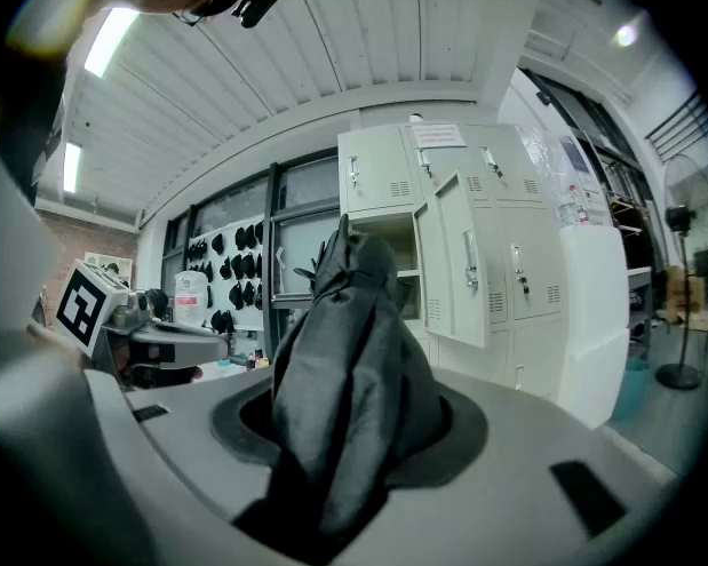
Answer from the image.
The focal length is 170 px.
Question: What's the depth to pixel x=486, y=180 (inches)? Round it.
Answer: 20 inches

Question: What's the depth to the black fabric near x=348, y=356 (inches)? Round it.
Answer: 3 inches

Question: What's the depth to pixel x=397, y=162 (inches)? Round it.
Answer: 23 inches

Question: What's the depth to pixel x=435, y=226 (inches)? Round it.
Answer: 18 inches

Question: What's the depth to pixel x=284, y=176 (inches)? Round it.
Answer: 66 inches

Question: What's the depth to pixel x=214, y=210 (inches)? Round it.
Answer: 74 inches

